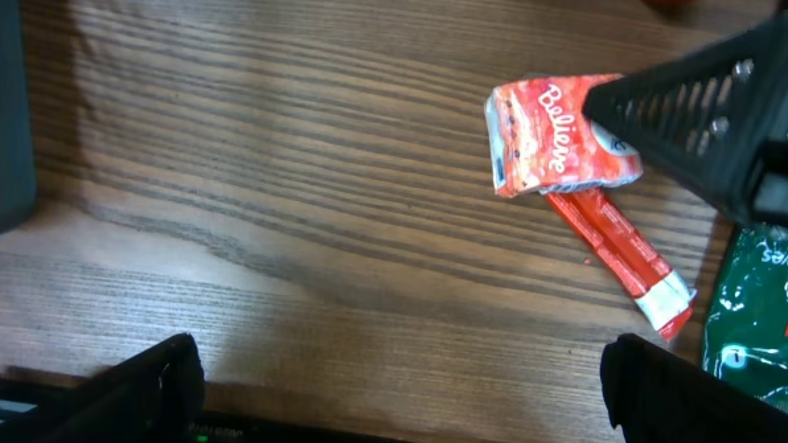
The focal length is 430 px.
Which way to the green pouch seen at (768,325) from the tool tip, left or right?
right
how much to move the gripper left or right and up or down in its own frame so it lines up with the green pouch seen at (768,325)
right 20.8 cm / down 9.8 cm
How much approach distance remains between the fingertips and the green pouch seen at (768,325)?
about 12.0 cm
